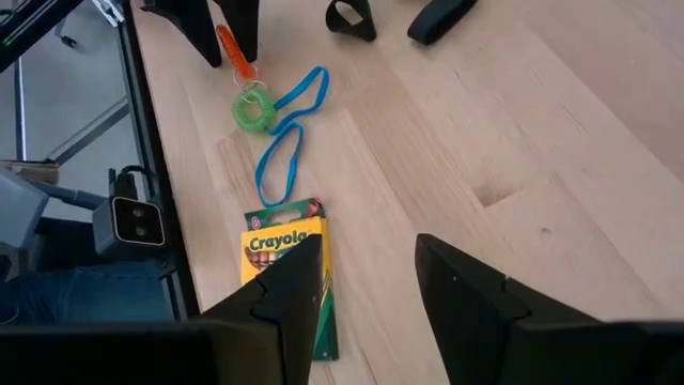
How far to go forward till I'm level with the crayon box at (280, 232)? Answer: 14.3 centimetres
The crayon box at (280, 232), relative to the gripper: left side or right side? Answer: left
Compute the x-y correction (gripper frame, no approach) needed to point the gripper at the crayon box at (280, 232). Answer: left by 5.7 centimetres, down by 6.8 centimetres
